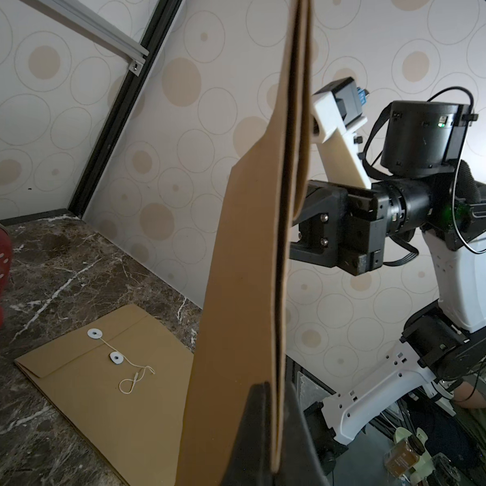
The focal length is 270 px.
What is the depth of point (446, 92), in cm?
62.7
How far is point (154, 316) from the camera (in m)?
0.64
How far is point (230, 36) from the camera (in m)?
0.66
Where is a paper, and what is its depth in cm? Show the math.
Pixel: (132, 426)
Opposite edges: (81, 433), (180, 343)
Size in pixels = sqrt((180 - 81)**2 + (433 - 343)**2) = 134 px
Actual size ~ 23.1 cm
Depth = focal length * actual size / size in pixels = 270 * 23.1 / 134 = 46.5 cm
